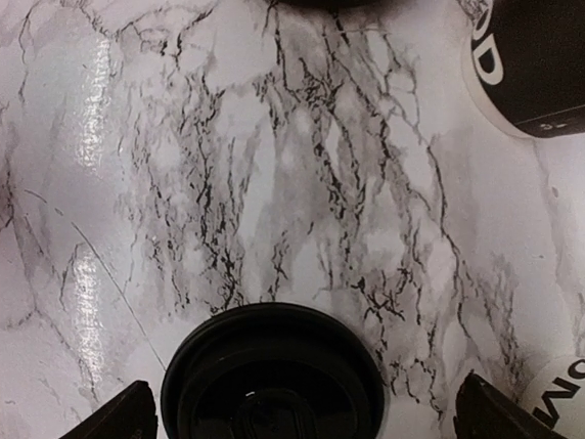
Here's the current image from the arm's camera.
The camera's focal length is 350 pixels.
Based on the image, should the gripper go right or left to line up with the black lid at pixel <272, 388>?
left
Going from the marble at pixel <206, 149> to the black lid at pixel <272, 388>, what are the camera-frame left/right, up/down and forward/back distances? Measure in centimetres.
2.6 cm right, then 8.3 cm down, then 1.7 cm back
